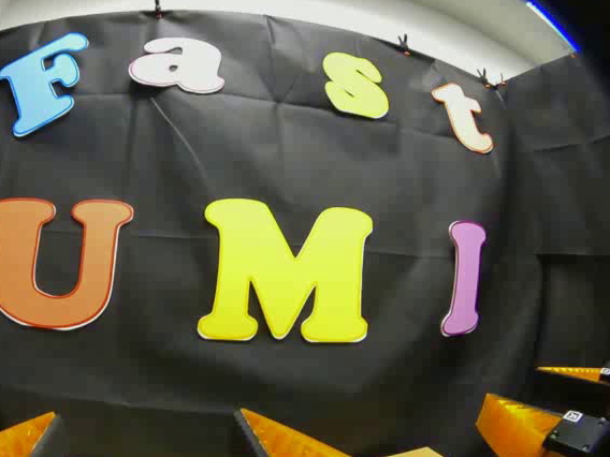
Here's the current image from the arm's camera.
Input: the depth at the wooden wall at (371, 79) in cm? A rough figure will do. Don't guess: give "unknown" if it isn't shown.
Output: unknown
